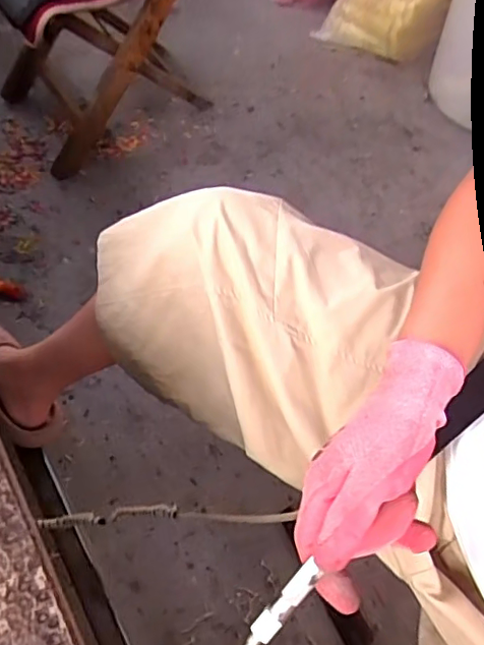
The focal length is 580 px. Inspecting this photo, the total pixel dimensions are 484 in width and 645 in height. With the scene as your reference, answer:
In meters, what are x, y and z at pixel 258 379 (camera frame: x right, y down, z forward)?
(0.016, 0.056, 0.561)

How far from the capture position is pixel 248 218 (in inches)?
22.57

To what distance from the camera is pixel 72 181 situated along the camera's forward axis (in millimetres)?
1237

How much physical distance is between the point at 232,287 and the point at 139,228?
15.1 centimetres

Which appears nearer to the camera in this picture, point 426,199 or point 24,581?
point 24,581

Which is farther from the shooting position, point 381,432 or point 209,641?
point 209,641

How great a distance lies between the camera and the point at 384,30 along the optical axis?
4.629ft

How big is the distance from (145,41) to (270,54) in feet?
1.509

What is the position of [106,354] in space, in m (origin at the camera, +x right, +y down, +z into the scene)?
(-0.168, 0.040, 0.709)

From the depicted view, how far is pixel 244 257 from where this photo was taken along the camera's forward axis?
1.829 ft

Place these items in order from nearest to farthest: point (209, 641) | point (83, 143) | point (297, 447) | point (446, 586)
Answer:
point (446, 586) < point (297, 447) < point (209, 641) < point (83, 143)

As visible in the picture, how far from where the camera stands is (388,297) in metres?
0.539

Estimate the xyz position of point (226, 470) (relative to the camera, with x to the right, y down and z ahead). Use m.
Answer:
(-0.026, 0.245, 0.949)

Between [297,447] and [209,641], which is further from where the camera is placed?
[209,641]

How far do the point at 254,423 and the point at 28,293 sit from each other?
702 millimetres

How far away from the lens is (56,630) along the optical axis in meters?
0.339

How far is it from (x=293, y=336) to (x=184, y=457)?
19.56 inches

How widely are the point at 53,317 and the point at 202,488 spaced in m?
0.429

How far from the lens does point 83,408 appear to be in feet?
3.256

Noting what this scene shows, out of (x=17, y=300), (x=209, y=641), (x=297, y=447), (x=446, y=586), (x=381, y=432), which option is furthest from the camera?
(x=17, y=300)

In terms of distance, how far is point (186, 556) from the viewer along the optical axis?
0.882 m

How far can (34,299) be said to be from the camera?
42.94 inches

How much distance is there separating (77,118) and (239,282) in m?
0.927
